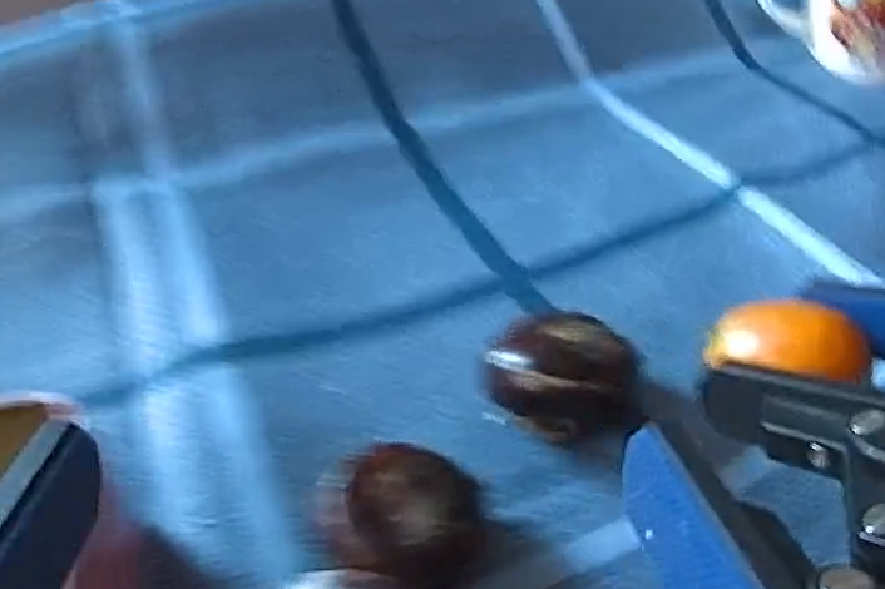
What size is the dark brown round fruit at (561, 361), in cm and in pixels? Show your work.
Real size ~ 3.5 cm
Edges: (561, 312), (561, 441)
Size in pixels = 441 - 312 = 129 px
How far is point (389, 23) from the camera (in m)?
0.361
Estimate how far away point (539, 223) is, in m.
0.281
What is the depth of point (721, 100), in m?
0.342
